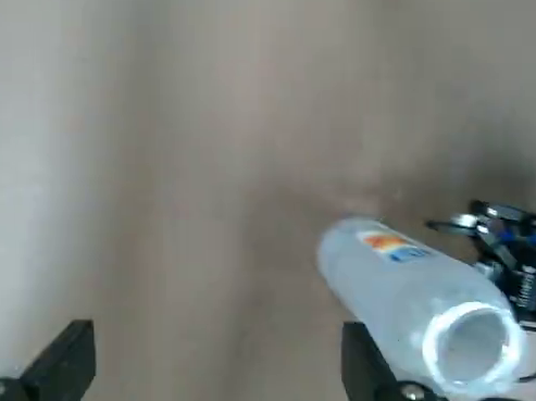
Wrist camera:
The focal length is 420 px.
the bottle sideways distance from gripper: 0.134 m right
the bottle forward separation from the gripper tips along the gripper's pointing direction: 0.111 m
